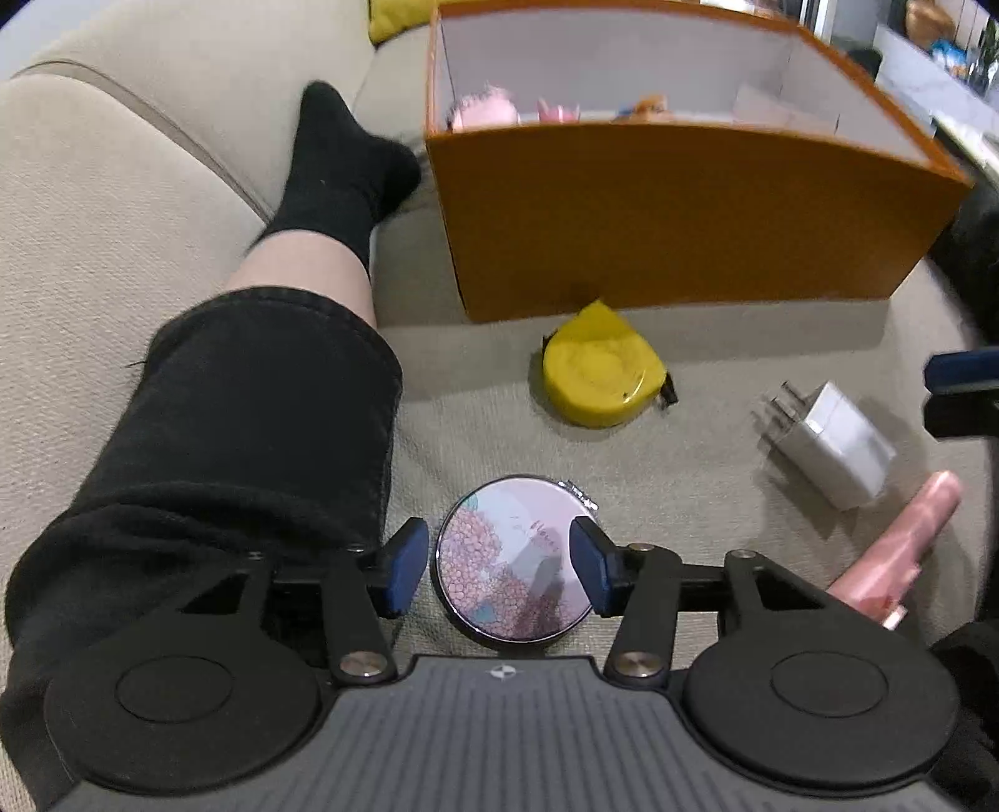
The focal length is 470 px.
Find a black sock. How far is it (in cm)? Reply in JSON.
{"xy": [344, 169], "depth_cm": 29.4}
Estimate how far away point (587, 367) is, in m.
0.205
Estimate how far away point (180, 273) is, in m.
0.211
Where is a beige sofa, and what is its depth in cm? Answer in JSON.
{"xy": [718, 475], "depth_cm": 20.1}
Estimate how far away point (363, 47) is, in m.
0.497
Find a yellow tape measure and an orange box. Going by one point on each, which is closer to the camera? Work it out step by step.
Yellow tape measure: pixel (597, 378), depth ≈ 20.3 cm
Orange box: pixel (675, 213), depth ≈ 17.6 cm
Comparison: 17.6 < 20.3
Closer to the camera: orange box
